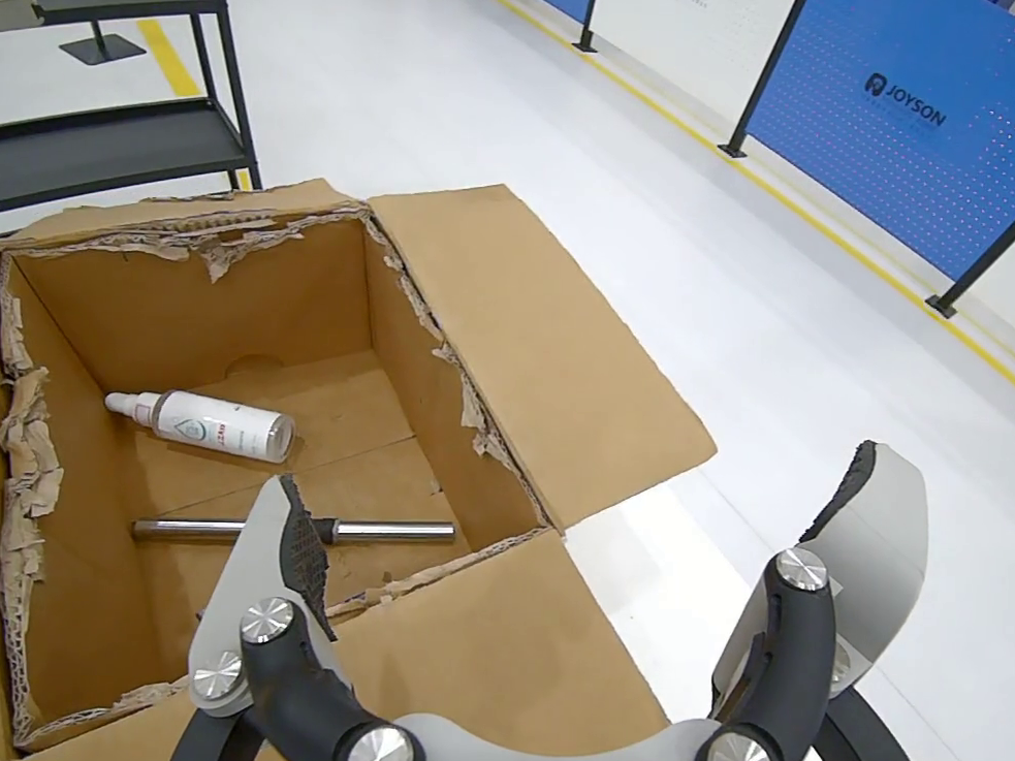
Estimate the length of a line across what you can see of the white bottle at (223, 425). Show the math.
True size: about 15.3 cm
Opposite edges: (105, 399), (291, 441)
Size in pixels = sqrt((291 - 105)^2 + (441 - 399)^2) = 191 px
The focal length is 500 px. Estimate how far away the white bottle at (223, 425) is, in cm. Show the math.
Depth = focal length * true size / size in pixels = 500 * 15.3 / 191 = 40.1 cm
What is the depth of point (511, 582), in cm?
24.7
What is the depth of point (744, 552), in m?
1.218
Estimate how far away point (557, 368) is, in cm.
31.3
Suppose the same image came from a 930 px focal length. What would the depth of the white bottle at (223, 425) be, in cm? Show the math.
Depth = focal length * true size / size in pixels = 930 * 15.3 / 191 = 74.5 cm
